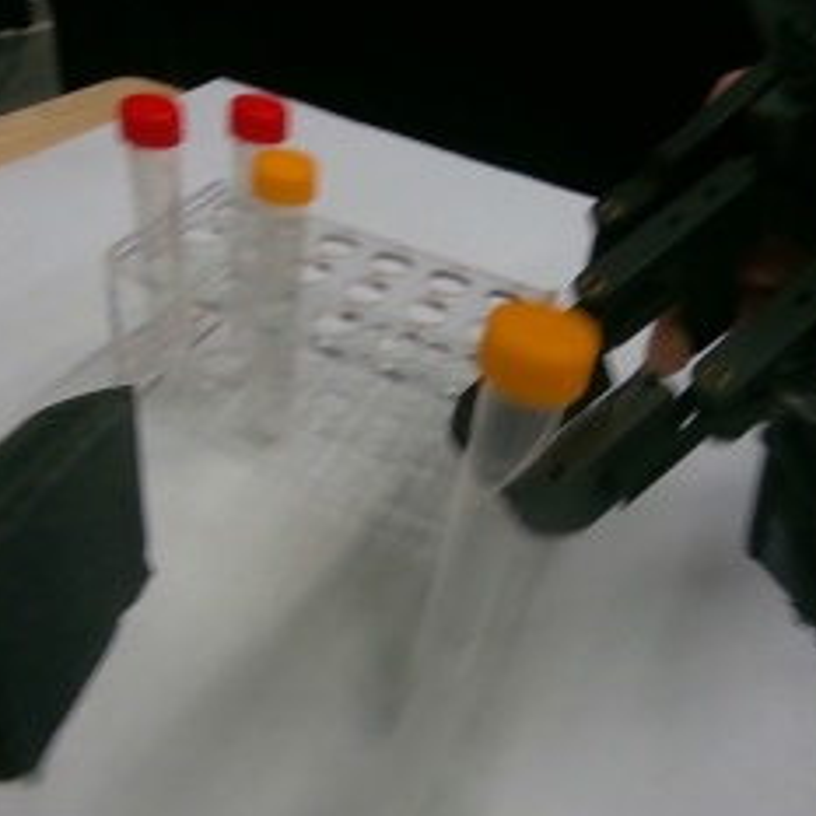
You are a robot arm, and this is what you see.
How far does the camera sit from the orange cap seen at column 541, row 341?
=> 13.6 centimetres
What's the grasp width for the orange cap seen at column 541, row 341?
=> 2.1 centimetres
